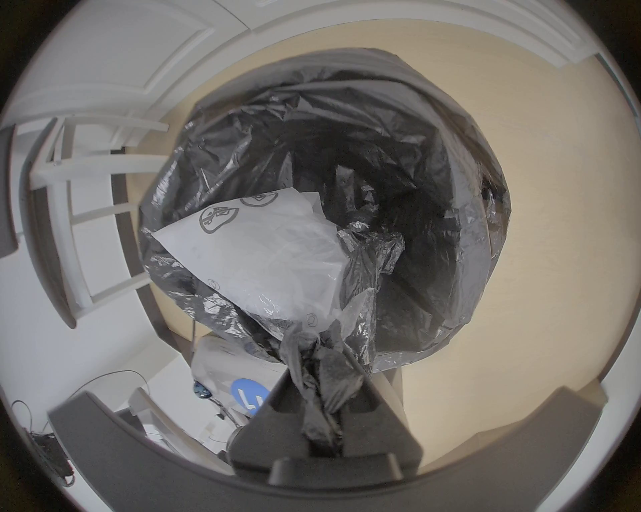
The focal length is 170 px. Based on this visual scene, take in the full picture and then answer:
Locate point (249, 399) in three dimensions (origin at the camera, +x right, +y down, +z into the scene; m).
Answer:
(-0.102, 0.206, 0.195)

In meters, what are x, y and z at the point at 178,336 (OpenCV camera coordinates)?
(-0.844, 0.477, 0.797)

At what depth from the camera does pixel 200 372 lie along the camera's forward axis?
23.7cm

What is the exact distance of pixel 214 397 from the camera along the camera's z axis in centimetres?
23.2

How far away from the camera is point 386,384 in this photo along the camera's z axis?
0.713 ft

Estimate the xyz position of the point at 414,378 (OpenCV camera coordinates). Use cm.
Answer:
(28.5, 36.8, 41.4)

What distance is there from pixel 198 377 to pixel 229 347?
12.0 centimetres

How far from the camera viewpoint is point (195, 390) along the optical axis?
0.232m

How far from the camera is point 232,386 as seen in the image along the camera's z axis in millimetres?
204

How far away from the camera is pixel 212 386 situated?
0.223m

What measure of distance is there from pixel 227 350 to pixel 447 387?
64.5cm

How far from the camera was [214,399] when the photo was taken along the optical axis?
0.236m

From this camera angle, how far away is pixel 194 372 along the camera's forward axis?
0.248 m

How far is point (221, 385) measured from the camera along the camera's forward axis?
21.3cm
